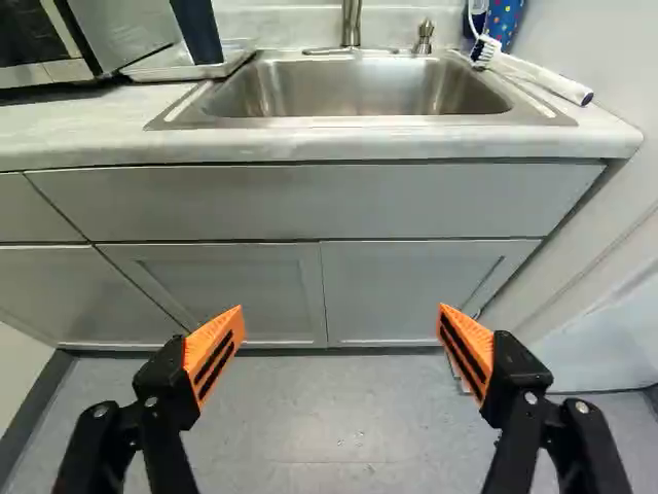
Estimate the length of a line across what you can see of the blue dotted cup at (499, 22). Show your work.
Actual span: about 7.4 cm
Edges: (486, 20), (518, 26)
Apparent span = sqrt((518 - 486)^2 + (26 - 20)^2) = 33 px
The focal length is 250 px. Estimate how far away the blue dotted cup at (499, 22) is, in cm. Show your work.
Distance from the camera = focal length * actual span / apparent span = 250 * 7.4 / 33 = 56.1 cm
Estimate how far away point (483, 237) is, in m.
0.480
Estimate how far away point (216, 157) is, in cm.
34.4
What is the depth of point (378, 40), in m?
0.683
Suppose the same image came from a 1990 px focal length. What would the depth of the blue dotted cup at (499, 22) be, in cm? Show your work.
Distance from the camera = focal length * actual span / apparent span = 1990 * 7.4 / 33 = 446.2 cm
